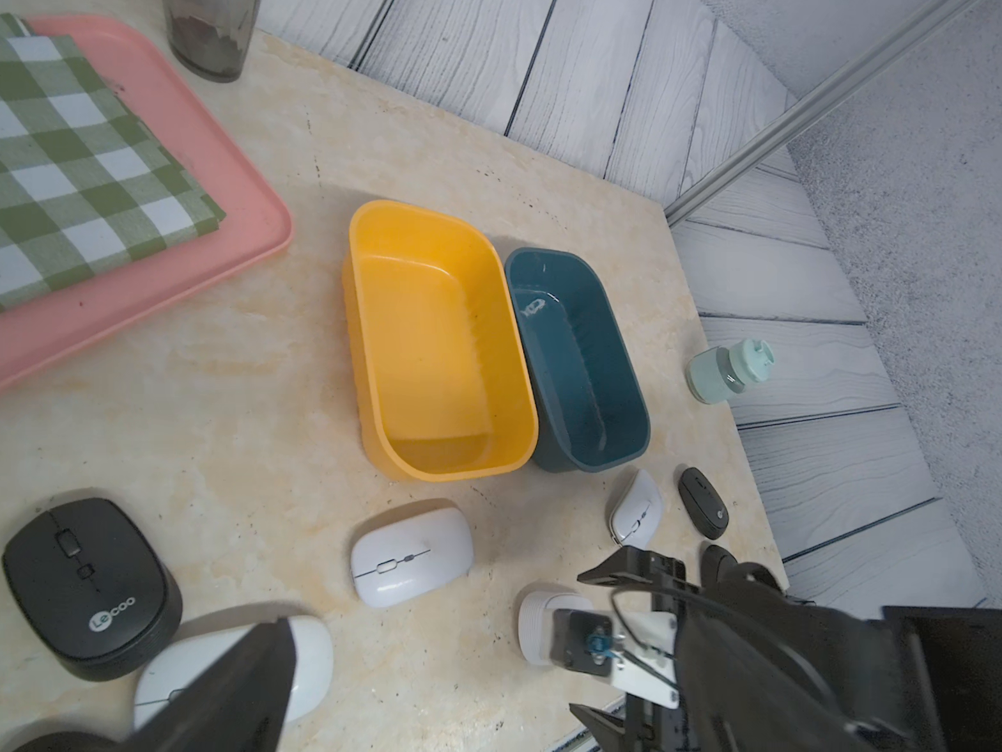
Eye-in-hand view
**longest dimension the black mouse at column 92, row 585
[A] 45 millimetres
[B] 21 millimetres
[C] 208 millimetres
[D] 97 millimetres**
D

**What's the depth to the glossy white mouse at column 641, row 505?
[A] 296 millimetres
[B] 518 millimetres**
B

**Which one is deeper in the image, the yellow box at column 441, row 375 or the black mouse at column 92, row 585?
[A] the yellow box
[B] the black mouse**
A

